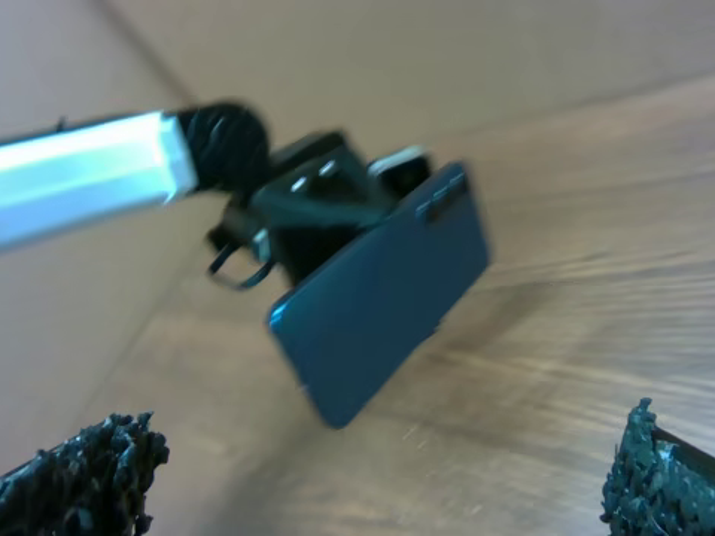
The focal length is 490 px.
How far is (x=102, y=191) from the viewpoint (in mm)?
307

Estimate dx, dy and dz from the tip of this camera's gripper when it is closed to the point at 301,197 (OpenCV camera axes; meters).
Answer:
(-0.036, -0.074, 0.175)

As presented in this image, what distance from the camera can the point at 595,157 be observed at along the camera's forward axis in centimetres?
53.6

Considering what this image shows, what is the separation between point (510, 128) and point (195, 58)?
598 mm

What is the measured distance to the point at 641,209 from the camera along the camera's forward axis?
17.76 inches

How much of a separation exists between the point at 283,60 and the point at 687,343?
2.330 feet

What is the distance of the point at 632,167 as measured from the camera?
1.615ft

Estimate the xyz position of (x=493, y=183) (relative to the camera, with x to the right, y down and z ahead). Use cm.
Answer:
(17.6, -10.9, 61.4)

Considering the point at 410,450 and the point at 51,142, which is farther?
the point at 410,450

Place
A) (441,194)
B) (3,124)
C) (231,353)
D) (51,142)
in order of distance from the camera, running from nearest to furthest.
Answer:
1. (441,194)
2. (51,142)
3. (231,353)
4. (3,124)

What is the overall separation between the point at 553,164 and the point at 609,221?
13.2 cm

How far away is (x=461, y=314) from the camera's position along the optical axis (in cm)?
50.5

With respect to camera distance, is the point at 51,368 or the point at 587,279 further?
the point at 51,368

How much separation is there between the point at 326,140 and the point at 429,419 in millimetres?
267

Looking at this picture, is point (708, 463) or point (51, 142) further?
point (51, 142)

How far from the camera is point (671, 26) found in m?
0.49

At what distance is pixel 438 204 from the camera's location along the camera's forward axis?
0.27 metres

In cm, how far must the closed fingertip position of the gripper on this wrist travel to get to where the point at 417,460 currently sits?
36.1

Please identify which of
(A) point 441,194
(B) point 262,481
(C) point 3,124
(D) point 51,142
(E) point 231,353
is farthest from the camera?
(C) point 3,124

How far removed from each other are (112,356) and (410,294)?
85.6 centimetres

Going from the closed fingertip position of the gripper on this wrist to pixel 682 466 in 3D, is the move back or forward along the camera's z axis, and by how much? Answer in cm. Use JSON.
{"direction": "back", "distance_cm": 2.3}

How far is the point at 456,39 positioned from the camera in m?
0.62

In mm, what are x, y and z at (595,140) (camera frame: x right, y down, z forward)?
(281, -150, 552)

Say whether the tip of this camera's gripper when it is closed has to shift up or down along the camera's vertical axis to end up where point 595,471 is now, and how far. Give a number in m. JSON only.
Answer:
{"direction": "down", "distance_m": 0.111}

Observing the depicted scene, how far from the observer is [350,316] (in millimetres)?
237

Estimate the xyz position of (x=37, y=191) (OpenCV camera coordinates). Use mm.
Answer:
(-186, -45, 291)

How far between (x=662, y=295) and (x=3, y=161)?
1.546 feet
